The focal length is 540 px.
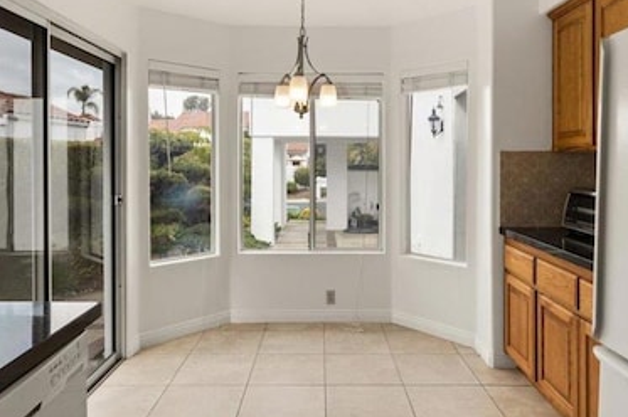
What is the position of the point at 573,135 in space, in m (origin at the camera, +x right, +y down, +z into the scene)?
(1.54, -0.44, 3.20)

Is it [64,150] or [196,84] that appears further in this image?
[196,84]

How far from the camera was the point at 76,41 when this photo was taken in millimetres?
2958

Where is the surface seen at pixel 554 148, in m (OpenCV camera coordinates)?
(1.55, -0.39, 3.48)

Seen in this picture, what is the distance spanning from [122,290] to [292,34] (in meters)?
2.32

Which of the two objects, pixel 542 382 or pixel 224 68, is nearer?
pixel 542 382

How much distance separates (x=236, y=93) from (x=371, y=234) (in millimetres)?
1609

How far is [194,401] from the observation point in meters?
3.14

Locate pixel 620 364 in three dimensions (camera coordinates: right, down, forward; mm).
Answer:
(785, 395, 1433)

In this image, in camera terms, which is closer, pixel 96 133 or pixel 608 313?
pixel 608 313

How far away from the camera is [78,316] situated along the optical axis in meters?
1.43

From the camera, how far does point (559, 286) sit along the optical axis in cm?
273

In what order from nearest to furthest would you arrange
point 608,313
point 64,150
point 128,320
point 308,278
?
point 608,313
point 64,150
point 128,320
point 308,278

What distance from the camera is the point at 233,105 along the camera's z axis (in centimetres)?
431

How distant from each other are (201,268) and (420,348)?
1.75 m

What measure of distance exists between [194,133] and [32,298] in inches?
75.2

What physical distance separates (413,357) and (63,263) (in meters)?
2.32

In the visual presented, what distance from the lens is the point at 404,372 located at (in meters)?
3.54

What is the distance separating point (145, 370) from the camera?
140 inches

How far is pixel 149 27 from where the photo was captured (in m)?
3.76

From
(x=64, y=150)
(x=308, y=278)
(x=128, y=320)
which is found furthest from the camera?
(x=308, y=278)

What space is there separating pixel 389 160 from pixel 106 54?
7.46 feet

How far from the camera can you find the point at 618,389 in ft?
4.77
